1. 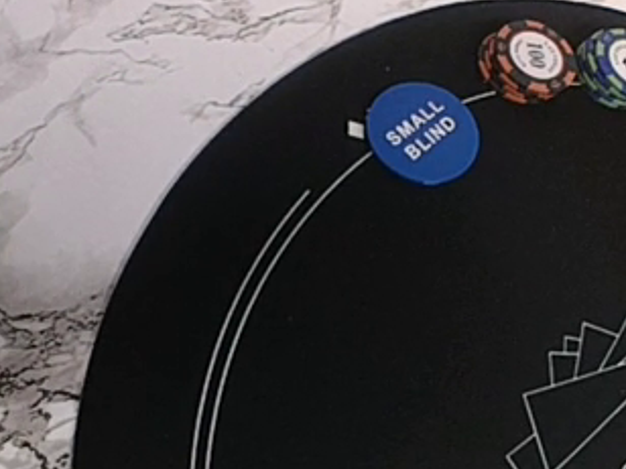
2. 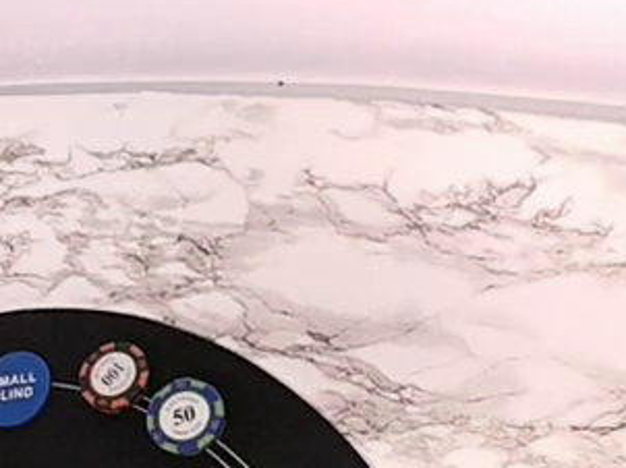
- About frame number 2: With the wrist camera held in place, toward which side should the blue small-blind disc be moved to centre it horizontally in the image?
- right
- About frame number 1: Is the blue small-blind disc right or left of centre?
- right
